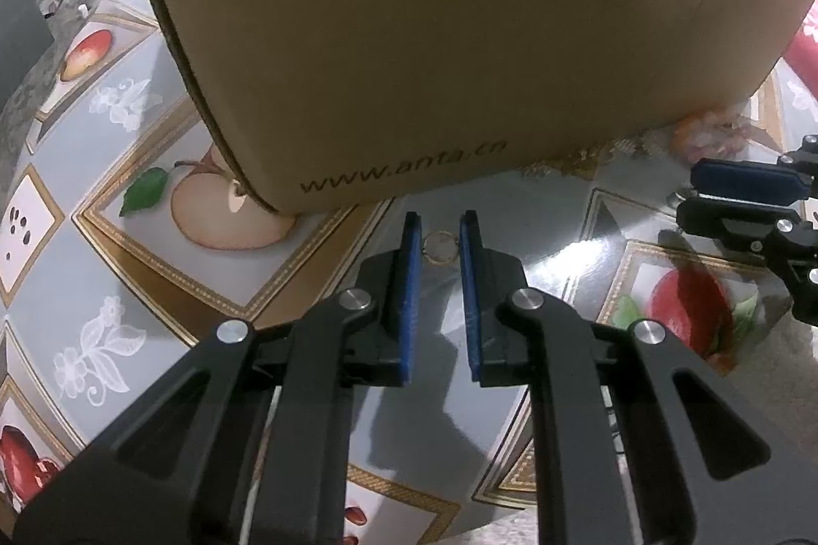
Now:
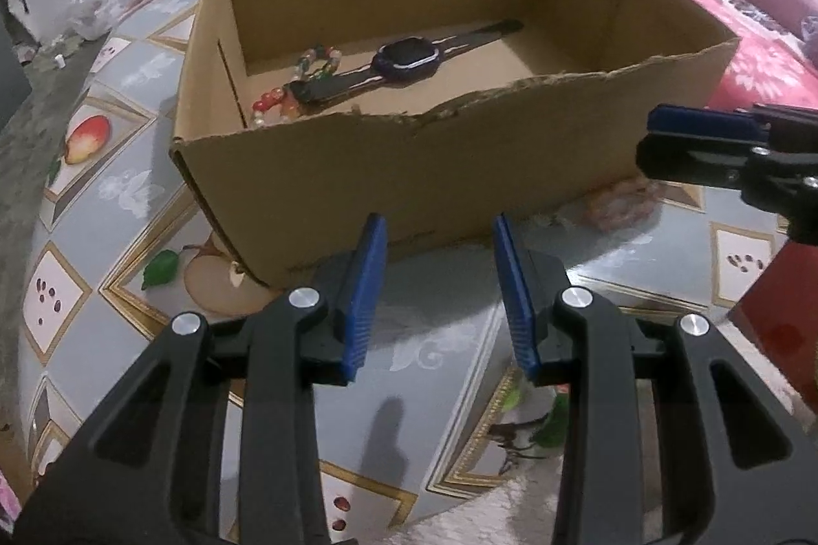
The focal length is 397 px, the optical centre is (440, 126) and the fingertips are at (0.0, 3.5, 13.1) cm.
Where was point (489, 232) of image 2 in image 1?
[569, 154]
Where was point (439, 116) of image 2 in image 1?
out of view
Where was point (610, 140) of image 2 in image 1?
[715, 48]
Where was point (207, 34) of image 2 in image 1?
out of view
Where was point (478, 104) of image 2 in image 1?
out of view
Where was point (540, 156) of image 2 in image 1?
[650, 45]
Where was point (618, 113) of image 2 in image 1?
[728, 10]
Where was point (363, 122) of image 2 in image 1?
out of view
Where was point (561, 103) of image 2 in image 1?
out of view
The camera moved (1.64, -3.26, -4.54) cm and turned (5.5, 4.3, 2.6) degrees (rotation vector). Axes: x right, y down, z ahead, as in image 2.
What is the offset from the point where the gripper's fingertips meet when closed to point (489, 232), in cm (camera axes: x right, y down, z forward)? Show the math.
In image 1: (569, 154)
Lens distortion: small
Corrected for the turn = (569, 154) rotated by (-5.5, -4.3, -2.6) degrees = (540, 186)
Disparity in x = 540 - 489 = 51 px
Pixels from centre = 540 - 440 = 100 px
Depth = (focal length × move right - pixels from centre × move ahead) / disparity = (397 × 1.64 - 100 × (-4.54)) / 51 = (651.08 - (-454)) / 51 = 1105.08 / 51 = 21.7 cm
Right of the camera = (x - centre x) × depth / focal length = (489 - 440) × 21.7 / 397 = 2.7 cm
Down from the camera = (y - centre y) × depth / focal length = (232 - 126) × 21.7 / 397 = 5.8 cm
Offset = (right, down, depth) - fingertips = (2.7, 5.8, 21.7) - (0.0, 3.5, 13.1) = (2.7, 2.3, 8.6) cm
If I closed now, would that point be between the fingertips? no
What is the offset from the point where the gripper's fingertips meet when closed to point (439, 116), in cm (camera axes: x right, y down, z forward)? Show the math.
In image 1: out of view, so can't triangulate
Estimated depth ≈ 12.9 cm
Right of the camera = (x - centre x) × depth / focal length = (439 - 440) × 12.9 / 397 = 0.0 cm
Down from the camera = (y - centre y) × depth / focal length = (116 - 126) × 12.9 / 397 = -0.3 cm
Offset = (right, down, depth) - fingertips = (0.0, -0.3, 12.9) - (0.0, 3.5, 13.1) = (0.0, -3.8, -0.2) cm
If I closed now, would that point be between the fingertips? no
